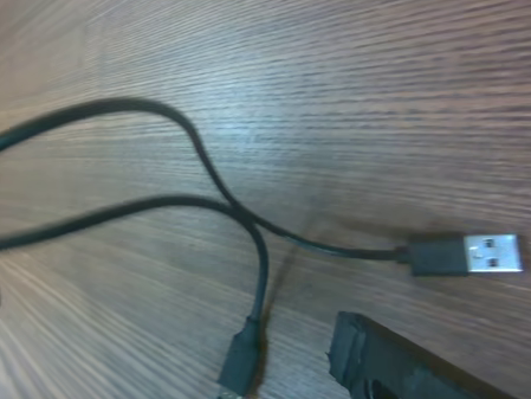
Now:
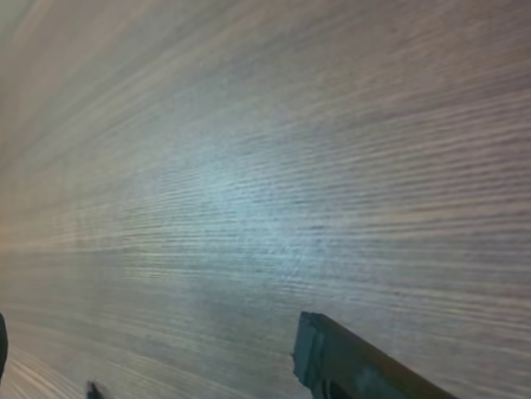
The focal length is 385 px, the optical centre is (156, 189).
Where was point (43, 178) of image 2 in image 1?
[52, 50]
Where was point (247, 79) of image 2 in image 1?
out of view
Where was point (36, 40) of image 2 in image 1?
out of view
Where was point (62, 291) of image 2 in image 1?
[71, 187]
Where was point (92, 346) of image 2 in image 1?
[110, 252]
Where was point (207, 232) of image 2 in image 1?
[306, 115]
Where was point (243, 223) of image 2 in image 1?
[374, 102]
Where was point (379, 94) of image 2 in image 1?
out of view
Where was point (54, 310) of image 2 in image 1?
[61, 208]
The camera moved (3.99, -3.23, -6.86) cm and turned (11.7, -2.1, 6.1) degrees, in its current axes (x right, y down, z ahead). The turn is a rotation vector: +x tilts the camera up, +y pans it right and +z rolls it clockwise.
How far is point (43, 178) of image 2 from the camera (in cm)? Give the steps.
Same point in image 1: (52, 50)
Lens distortion: small
Corrected for the turn = (52, 50) rotated by (-11.7, 2.1, -6.1) degrees = (62, 145)
Disparity in y = 145 − 178 = -33 px
Pixels from centre = 145 − 189 = -44 px
Depth = (focal length × move down − pixels from centre × move ahead) ÷ disparity = (385 × (-3.23) − (-44) × (-6.86)) ÷ (-33) = (-1243.55 − 301.84) ÷ (-33) = -1545.39 ÷ (-33) = 46.8 cm
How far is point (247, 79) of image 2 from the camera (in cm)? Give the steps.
Same point in image 1: out of view, so can't triangulate
Depth by eye ≈ 23.2 cm
